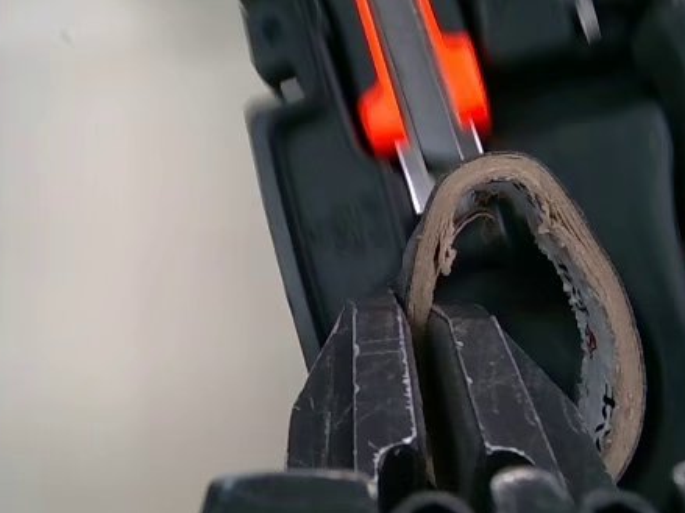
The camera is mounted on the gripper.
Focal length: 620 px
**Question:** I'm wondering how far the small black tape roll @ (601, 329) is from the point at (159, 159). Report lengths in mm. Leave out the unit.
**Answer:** 126

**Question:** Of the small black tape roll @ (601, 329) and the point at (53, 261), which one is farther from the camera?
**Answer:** point at (53, 261)

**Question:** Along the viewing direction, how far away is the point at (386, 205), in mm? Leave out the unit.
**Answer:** 136

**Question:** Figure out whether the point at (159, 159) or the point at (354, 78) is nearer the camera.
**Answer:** point at (354, 78)

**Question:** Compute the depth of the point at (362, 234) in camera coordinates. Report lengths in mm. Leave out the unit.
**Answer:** 134

